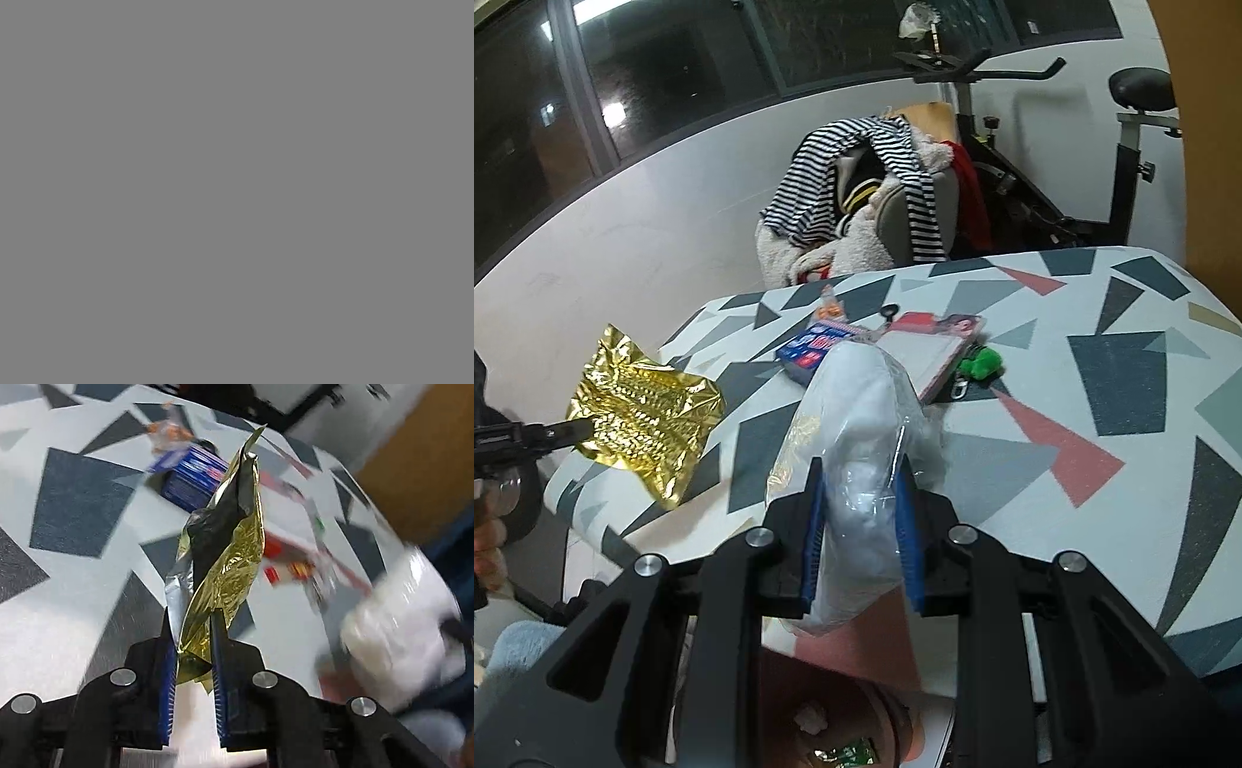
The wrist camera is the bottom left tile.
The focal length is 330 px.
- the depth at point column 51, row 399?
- 35.2 cm.
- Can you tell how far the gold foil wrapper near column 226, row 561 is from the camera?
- 11.7 cm.
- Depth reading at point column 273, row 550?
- 37.7 cm.
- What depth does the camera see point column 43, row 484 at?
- 27.0 cm.
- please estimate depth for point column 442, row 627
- 24.5 cm.
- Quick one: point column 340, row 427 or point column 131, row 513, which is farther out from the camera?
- Point column 340, row 427.
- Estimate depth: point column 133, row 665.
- 8.6 cm.
